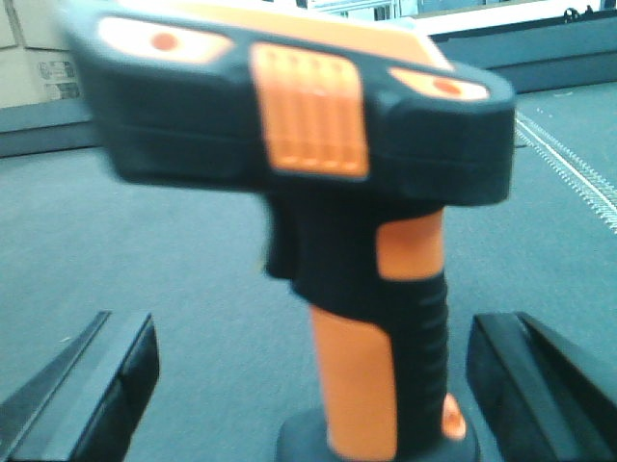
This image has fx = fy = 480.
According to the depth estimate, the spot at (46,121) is 76.4 centimeters from the camera.
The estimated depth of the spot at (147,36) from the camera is 9.5 centimeters.
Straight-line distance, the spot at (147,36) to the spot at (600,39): 71.3 centimeters.
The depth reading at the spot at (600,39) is 63.6 centimeters.
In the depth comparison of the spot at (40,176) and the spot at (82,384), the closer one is the spot at (82,384).
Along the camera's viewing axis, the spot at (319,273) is 13.6 centimeters out.
